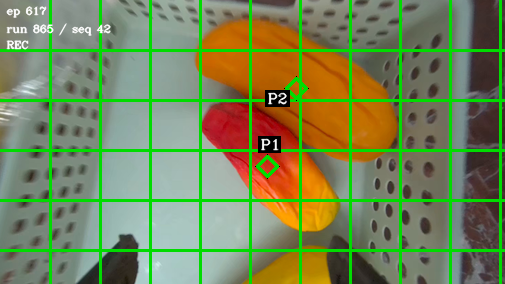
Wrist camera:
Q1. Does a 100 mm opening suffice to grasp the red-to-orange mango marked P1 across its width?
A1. yes

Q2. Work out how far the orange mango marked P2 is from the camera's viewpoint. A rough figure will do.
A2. 155 mm

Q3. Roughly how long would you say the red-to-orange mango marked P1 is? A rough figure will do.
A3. 113 mm

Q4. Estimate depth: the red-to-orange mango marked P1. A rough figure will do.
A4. 163 mm

